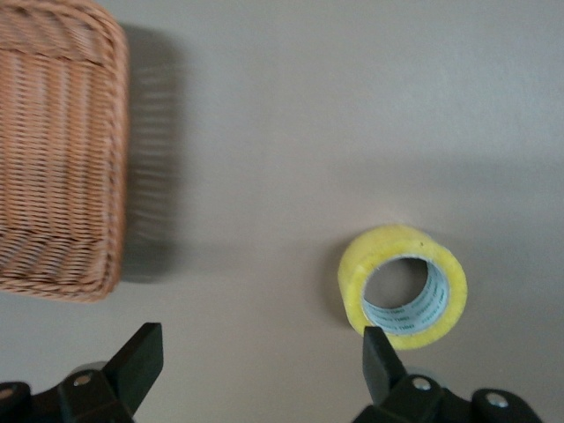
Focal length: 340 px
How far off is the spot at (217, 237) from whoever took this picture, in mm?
346
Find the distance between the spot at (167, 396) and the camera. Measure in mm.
393
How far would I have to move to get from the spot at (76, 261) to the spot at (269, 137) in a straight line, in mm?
218
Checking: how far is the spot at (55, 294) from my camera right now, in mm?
296
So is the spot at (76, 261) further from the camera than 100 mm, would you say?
Yes.
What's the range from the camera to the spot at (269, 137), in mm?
322
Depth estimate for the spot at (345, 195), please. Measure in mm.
333
